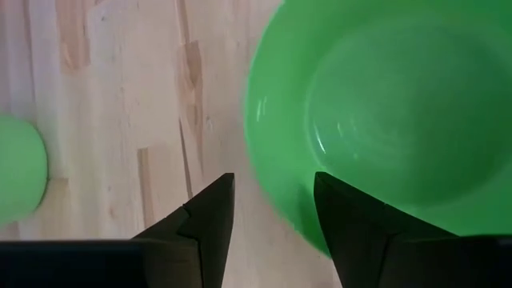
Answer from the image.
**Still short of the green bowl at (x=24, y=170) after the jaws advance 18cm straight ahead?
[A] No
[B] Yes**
A

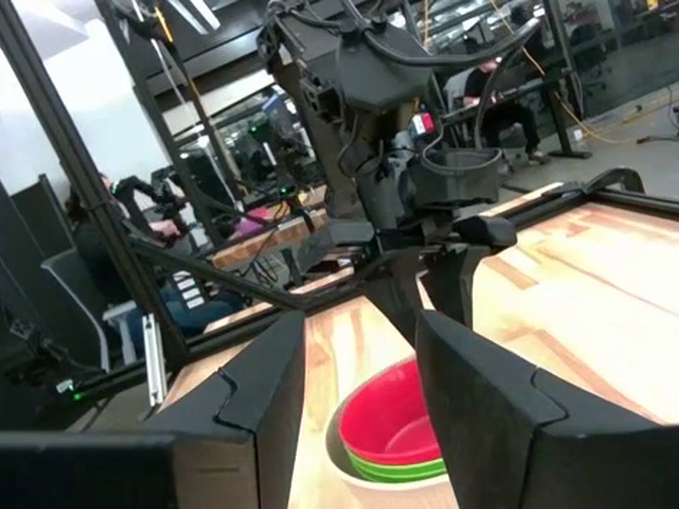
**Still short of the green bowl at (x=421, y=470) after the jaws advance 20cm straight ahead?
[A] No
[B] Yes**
A

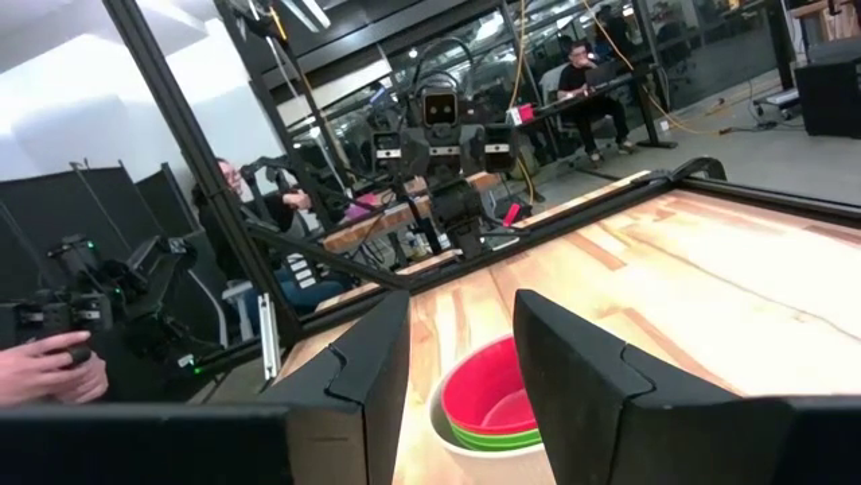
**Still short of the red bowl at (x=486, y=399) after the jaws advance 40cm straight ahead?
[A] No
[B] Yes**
A

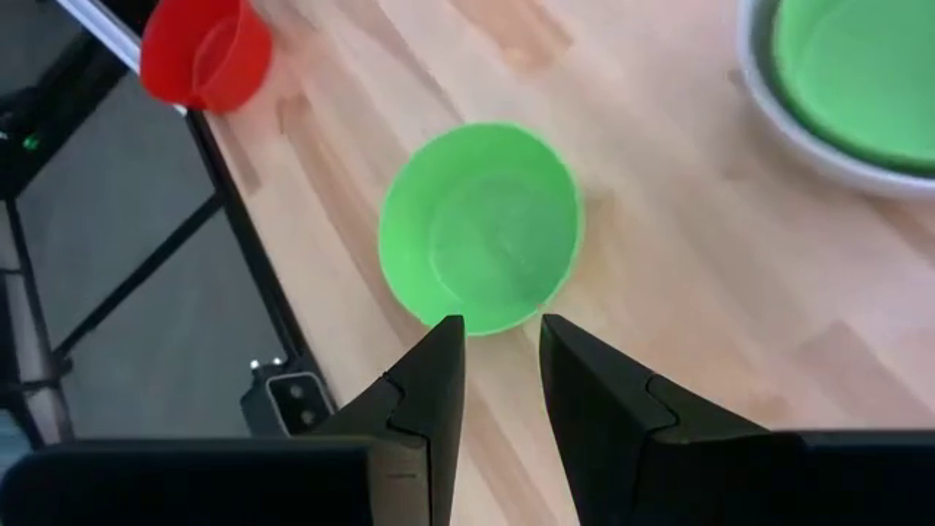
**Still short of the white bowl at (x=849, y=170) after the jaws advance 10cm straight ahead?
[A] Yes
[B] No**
B

